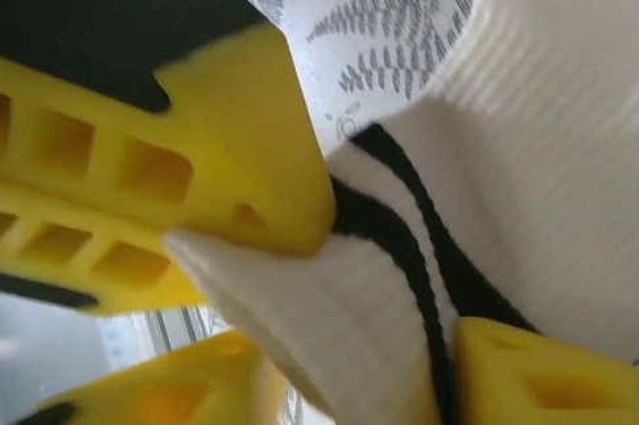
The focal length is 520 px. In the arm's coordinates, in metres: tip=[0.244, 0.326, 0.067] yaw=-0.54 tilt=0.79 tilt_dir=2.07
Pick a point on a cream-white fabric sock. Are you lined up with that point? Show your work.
Cream-white fabric sock: at (578, 177)
Going straight down, the gripper lands at: (507, 267)
Error right in the image ~ 0.024 m
Error up in the image ~ 0.027 m
Image right, in the arm's axes = (cos(yaw), sin(yaw)) = (cos(-0.54), sin(-0.54)) = (0.858, -0.514)
Image up, in the arm's axes = (-sin(yaw), cos(yaw)) = (0.514, 0.858)
Move = error right * image right + error up * image up = 0.024 * (0.858, -0.514) + 0.027 * (0.514, 0.858) = (0.034, 0.011) m
Target = tip + move = (0.244, 0.326) + (0.034, 0.011) = (0.278, 0.337) m
Length of the move = sqrt(0.034**2 + 0.011**2) = 0.036 m
Lined up (within 0.02 m)? 0.036 >= 0.02, so no
